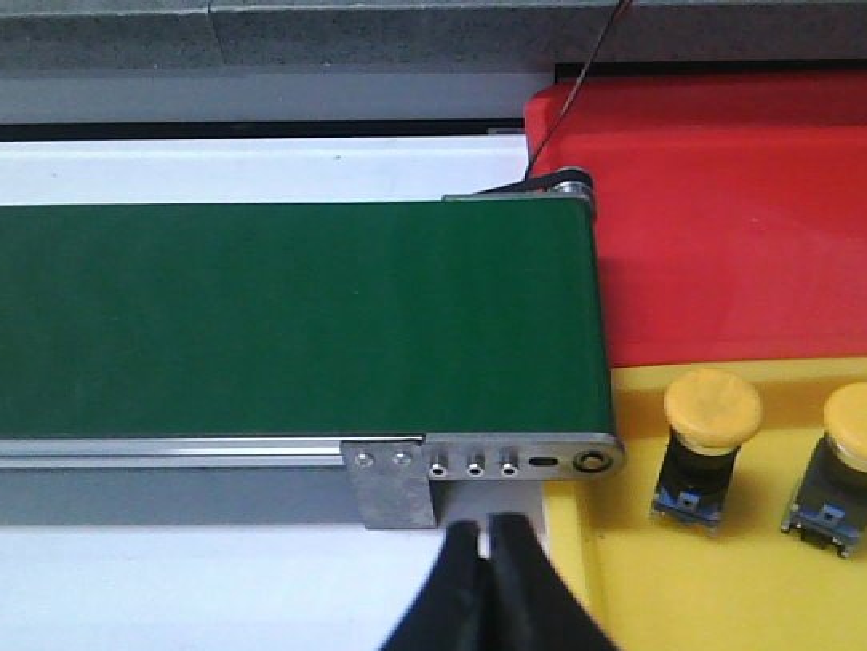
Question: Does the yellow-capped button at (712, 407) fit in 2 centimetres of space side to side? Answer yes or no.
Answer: no

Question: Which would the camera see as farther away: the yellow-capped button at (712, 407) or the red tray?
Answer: the red tray

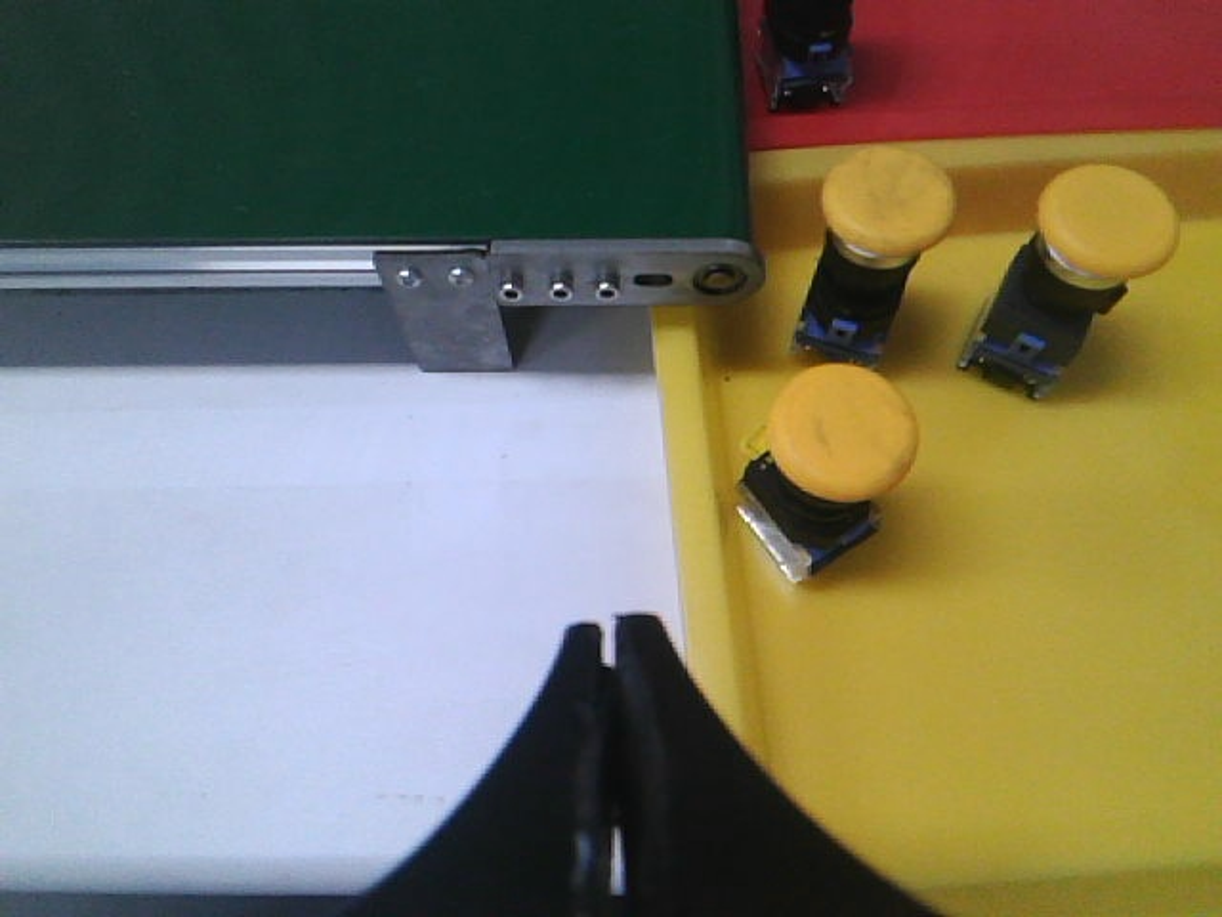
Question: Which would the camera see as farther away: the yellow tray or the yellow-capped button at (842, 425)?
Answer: the yellow tray

